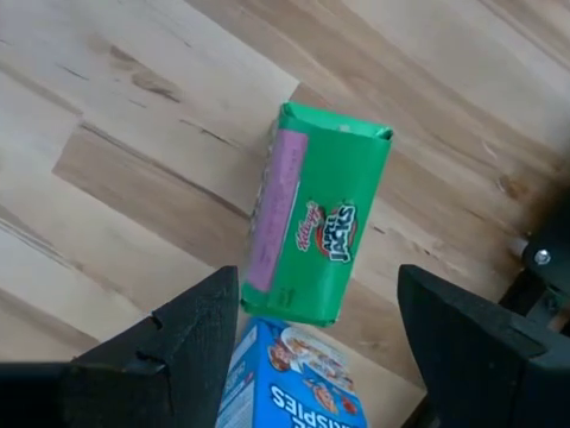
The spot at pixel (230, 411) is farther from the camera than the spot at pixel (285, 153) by 6.5cm.
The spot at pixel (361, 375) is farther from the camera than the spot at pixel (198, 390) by 20.8cm.
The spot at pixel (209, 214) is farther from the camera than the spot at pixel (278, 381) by 5.2cm.
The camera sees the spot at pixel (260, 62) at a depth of 23.5cm.
